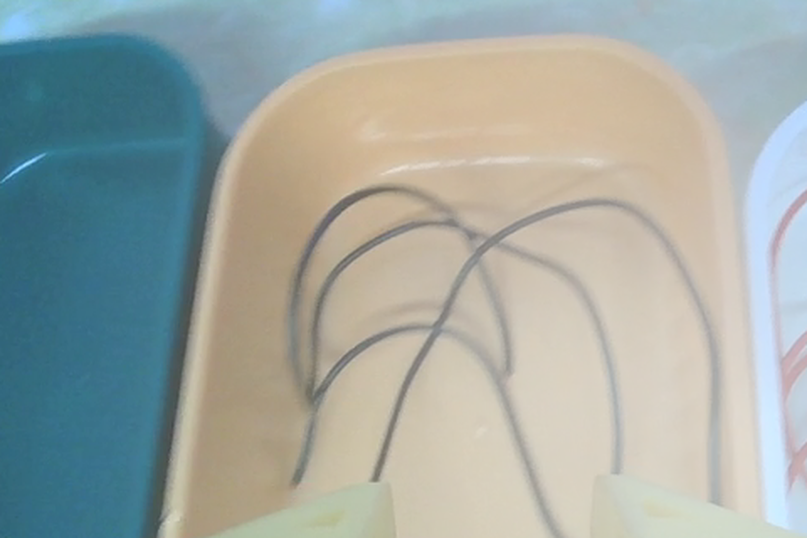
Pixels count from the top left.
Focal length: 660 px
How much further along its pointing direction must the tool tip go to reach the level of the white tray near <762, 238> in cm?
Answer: 10.0
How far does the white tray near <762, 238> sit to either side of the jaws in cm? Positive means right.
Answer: +7.8
